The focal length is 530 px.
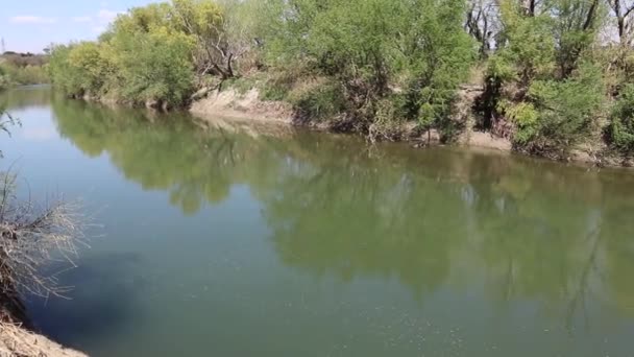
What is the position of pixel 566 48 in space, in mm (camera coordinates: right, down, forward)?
(12963, -6739, 27641)

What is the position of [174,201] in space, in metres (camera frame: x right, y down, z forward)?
(-5.11, 0.84, 19.11)

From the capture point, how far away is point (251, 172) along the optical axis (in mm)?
24562

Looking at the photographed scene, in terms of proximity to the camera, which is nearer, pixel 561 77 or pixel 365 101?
pixel 561 77

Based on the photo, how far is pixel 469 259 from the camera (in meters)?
14.4

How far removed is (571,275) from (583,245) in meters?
2.45

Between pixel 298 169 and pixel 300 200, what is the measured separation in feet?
18.3

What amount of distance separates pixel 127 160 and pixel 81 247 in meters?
13.8

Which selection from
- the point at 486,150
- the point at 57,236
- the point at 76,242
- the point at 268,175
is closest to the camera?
the point at 57,236

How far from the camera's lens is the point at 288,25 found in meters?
33.8

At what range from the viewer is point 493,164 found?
2611cm

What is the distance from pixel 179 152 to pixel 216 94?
20.0 metres

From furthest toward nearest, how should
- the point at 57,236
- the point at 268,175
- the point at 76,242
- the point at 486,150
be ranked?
the point at 486,150 → the point at 268,175 → the point at 76,242 → the point at 57,236

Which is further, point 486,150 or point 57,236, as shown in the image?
point 486,150

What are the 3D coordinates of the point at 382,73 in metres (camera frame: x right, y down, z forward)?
(3.89, -6.26, 31.81)

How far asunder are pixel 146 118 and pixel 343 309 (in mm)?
38374

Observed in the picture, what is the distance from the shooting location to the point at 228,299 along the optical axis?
11359mm

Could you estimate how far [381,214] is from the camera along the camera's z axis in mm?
18281

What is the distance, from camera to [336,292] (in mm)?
11938

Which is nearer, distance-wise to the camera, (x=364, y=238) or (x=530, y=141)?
(x=364, y=238)

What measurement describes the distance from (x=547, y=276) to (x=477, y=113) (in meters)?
19.4

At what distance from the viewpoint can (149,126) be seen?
132ft

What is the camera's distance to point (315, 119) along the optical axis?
38.2m
